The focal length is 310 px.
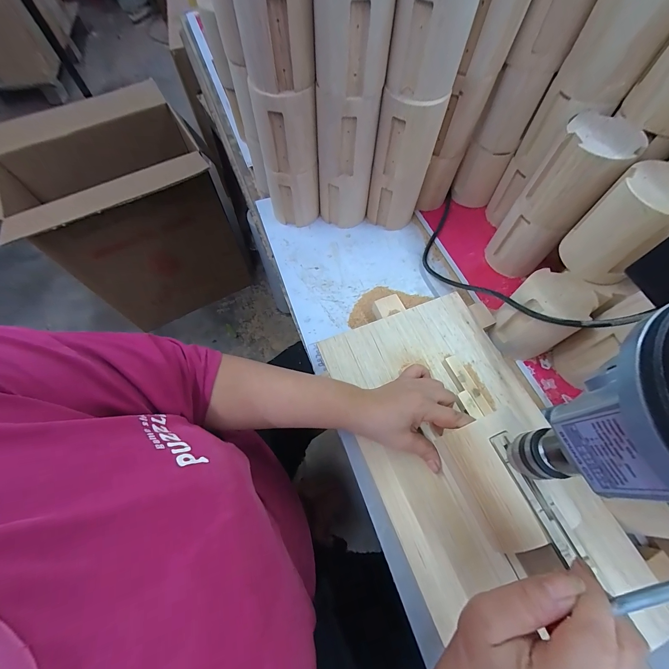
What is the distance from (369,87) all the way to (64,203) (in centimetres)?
77.7

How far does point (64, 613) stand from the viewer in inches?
4.92

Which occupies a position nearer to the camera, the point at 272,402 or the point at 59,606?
the point at 59,606

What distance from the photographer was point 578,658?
151 millimetres

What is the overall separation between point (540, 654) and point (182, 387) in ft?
0.978

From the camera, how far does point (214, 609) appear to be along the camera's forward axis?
0.171 m

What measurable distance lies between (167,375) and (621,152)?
0.497m

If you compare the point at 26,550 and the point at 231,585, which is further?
the point at 231,585

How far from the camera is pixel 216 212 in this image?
2.896 feet

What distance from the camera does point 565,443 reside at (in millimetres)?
175

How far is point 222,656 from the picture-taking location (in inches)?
6.38

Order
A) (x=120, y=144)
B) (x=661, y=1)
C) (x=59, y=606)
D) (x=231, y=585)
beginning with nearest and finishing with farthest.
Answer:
(x=59, y=606) → (x=231, y=585) → (x=661, y=1) → (x=120, y=144)

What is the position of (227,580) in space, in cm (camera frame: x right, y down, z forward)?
(-6.5, 14.9, 18.8)

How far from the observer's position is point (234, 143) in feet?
2.206

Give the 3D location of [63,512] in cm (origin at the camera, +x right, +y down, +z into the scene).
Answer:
(-12.5, 8.2, 14.3)

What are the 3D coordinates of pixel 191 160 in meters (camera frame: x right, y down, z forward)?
(-0.363, -0.442, 0.792)

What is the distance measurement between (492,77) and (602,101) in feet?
0.411

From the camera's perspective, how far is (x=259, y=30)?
42.3cm

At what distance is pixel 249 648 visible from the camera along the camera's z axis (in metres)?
0.178

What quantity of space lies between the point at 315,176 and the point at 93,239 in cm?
70.1

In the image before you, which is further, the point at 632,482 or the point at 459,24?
the point at 459,24

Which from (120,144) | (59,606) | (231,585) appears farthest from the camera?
(120,144)

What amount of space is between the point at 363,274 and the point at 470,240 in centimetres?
19.7
